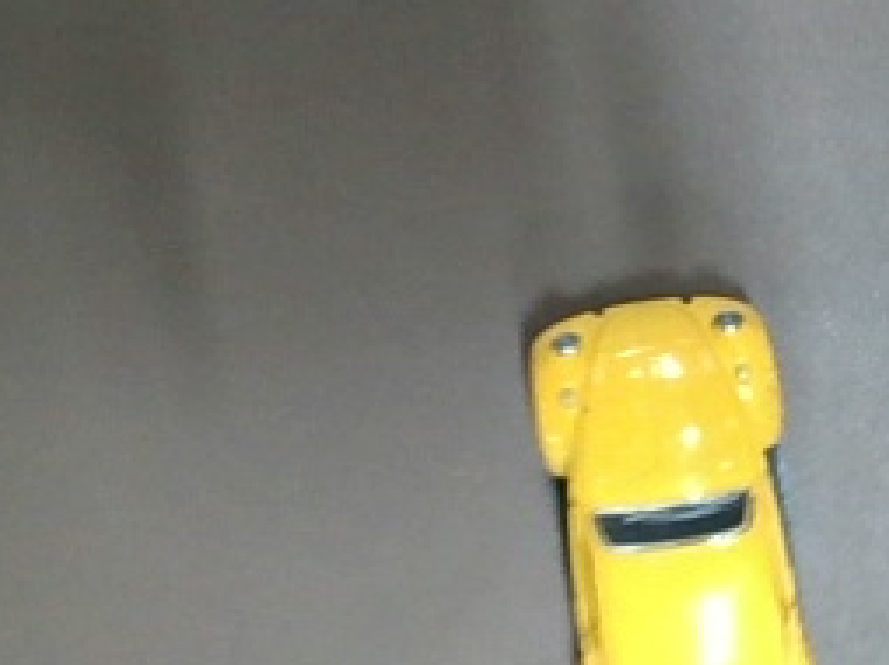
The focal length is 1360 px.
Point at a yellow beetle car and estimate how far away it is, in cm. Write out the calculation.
Location: (652, 390)
Endpoints: (571, 578), (785, 543)
Apparent size = √((785 - 571)² + (578 - 543)²) = 217 px
Actual size ≈ 3.7 cm
Depth = focal length × actual size / apparent size = 1360 × 3.7 / 217 = 23.2 cm
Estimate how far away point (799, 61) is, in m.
0.254
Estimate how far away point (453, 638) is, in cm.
26.8
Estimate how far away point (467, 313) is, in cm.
25.9
